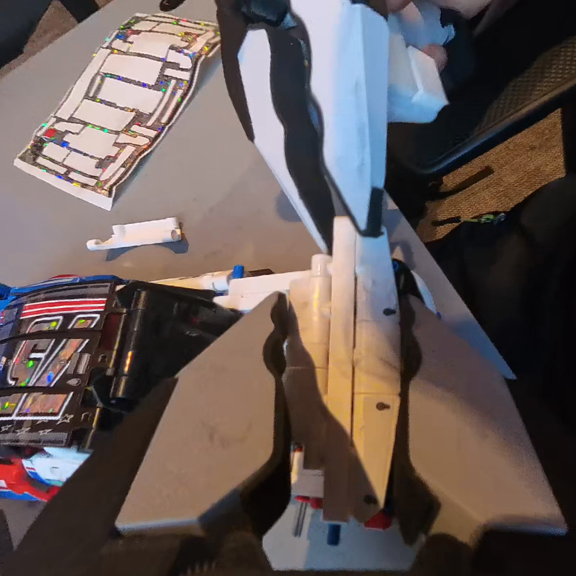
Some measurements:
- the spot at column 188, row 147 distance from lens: 33.6 cm
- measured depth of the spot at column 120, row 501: 6.7 cm
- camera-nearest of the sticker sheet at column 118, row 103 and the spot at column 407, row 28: the spot at column 407, row 28
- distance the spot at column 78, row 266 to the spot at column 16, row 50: 37.2 cm
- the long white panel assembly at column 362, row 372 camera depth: 11.6 cm
